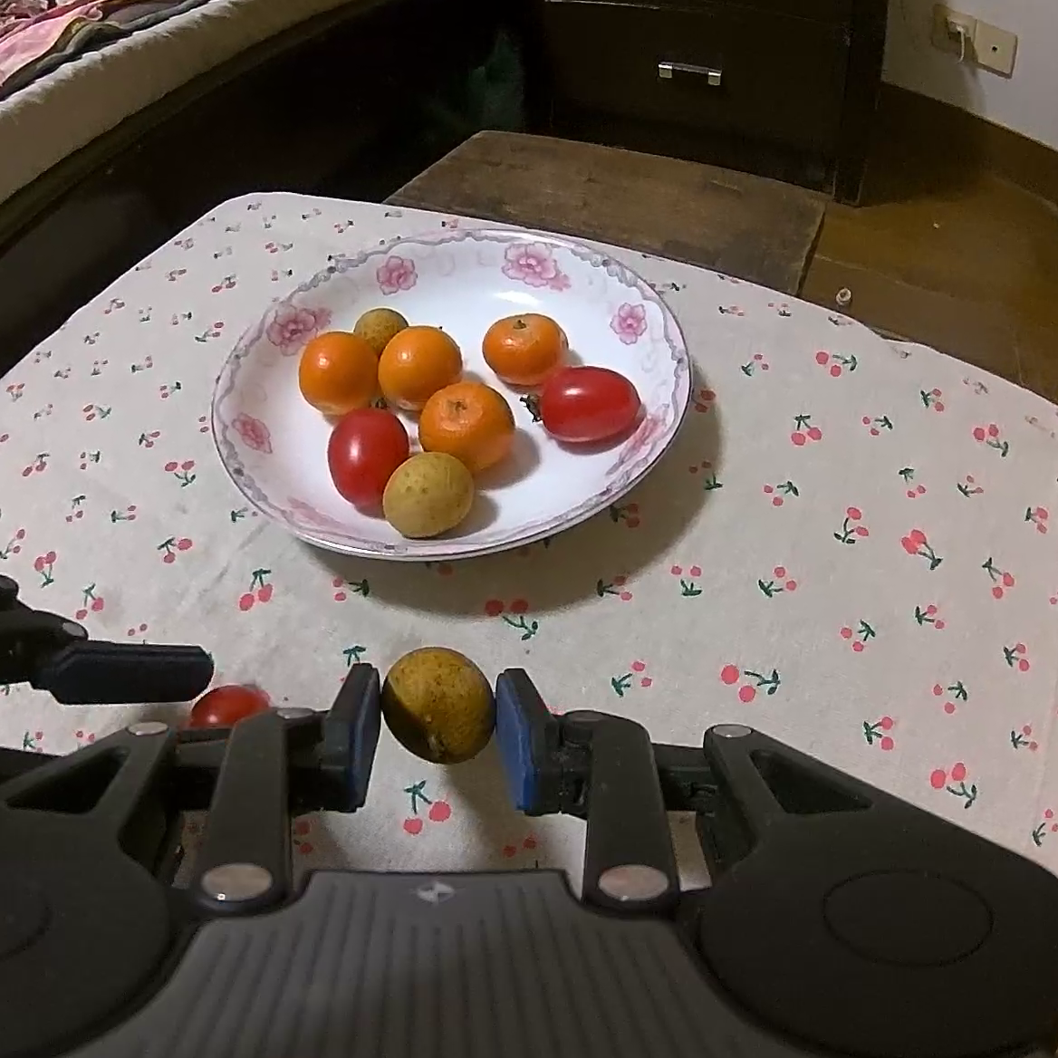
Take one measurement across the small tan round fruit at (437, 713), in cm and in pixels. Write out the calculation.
Real size ≈ 2.5 cm
Edges: (437, 648), (437, 763)
Size in the image = 763 - 648 = 115 px
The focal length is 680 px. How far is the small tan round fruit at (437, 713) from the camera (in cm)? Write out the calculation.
Distance = focal length · real size / size in the image = 680 · 2.5 / 115 = 14.8 cm
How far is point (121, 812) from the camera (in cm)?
6.4
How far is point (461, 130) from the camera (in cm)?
87.2
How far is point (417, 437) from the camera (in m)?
0.269
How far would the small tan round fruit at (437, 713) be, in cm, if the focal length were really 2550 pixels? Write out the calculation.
Distance = focal length · real size / size in the image = 2550 · 2.5 / 115 = 55.4 cm
